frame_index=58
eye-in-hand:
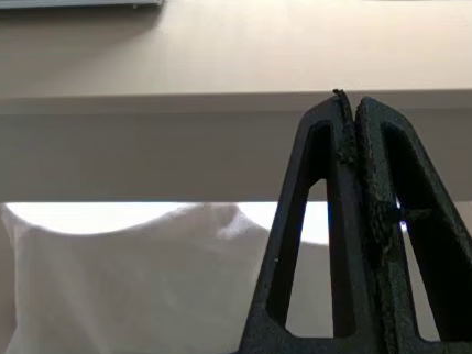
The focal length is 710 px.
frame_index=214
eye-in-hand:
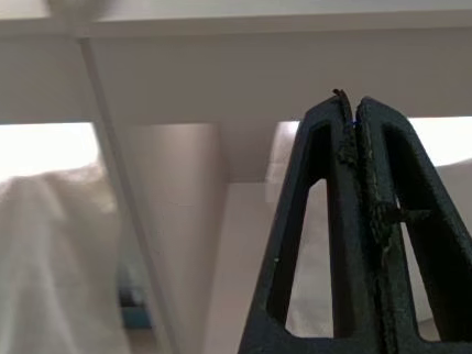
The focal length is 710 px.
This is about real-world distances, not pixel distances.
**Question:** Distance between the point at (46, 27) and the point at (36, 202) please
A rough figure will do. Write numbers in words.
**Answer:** thirty-four centimetres

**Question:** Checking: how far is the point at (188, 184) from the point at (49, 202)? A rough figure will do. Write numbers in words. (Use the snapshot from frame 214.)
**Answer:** sixteen centimetres

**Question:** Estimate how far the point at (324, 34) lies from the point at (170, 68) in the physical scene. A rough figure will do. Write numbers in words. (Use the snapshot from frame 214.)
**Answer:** twelve centimetres

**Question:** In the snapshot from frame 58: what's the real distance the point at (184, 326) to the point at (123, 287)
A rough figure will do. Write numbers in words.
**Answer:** eight centimetres

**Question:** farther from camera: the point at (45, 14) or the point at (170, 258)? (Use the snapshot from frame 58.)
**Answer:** the point at (170, 258)

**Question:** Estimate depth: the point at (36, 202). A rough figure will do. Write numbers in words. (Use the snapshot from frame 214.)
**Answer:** eighty-four centimetres

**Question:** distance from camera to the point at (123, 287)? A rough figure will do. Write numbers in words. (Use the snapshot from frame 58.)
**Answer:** seventy-five centimetres

